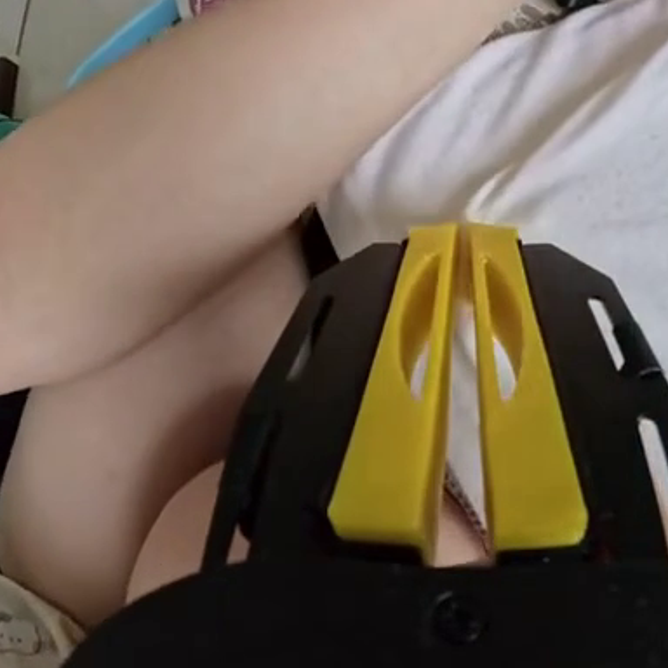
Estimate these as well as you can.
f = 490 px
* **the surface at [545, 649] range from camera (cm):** 4.4
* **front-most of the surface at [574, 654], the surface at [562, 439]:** surface at [574, 654]
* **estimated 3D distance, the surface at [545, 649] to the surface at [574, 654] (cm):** 0.3
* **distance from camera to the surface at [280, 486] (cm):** 7.3
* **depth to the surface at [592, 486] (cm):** 6.2
